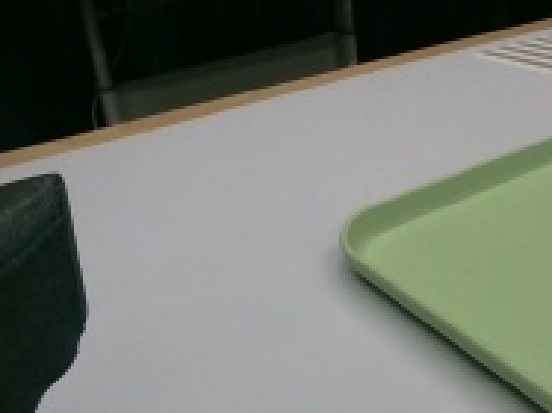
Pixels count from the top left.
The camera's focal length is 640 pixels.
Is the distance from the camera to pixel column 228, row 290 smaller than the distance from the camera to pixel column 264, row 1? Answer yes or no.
Yes
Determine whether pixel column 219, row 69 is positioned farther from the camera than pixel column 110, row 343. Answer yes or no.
Yes
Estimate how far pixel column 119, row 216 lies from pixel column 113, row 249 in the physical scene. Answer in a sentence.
The estimated distance from pixel column 119, row 216 to pixel column 113, row 249 is 3.8 centimetres.
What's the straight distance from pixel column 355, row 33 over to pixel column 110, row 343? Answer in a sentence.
Measured point to point, pixel column 355, row 33 and pixel column 110, row 343 are 157.5 centimetres apart.
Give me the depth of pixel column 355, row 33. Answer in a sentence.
The range from the camera to pixel column 355, row 33 is 171.7 centimetres.
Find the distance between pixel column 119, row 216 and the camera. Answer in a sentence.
The range from the camera to pixel column 119, row 216 is 36.1 centimetres.
